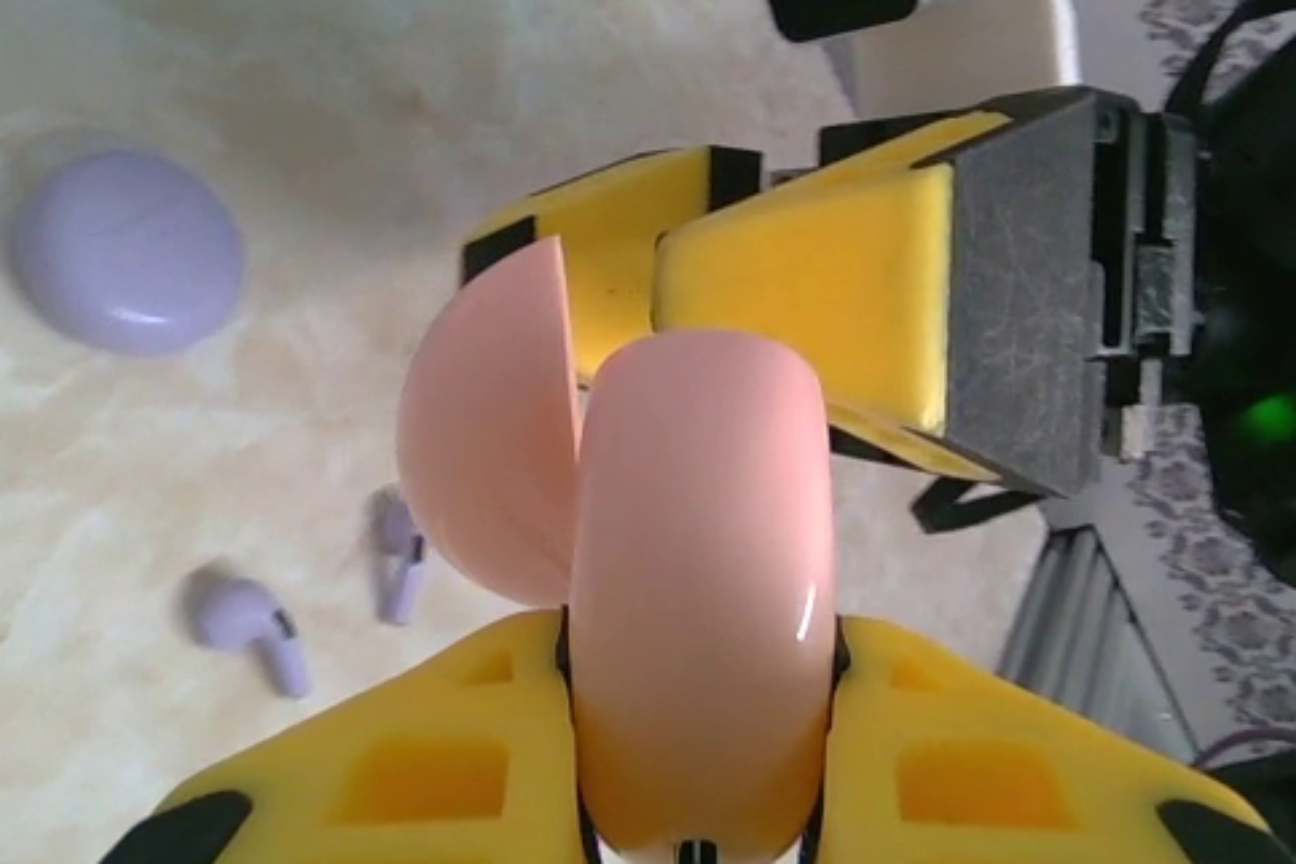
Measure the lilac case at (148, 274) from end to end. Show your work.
Real size ≈ 4.8 cm
Edge pixels: (49, 175), (209, 335)
Size in pixels = √((209 - 49)² + (335 - 175)²) = 226 px
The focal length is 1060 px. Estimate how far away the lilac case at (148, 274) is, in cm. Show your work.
Distance = focal length · real size / size in pixels = 1060 · 4.8 / 226 = 22.5 cm
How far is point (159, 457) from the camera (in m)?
0.245
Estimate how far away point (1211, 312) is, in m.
0.235
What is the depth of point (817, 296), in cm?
13.4
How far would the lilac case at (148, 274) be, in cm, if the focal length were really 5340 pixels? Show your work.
Distance = focal length · real size / size in pixels = 5340 · 4.8 / 226 = 113.4 cm
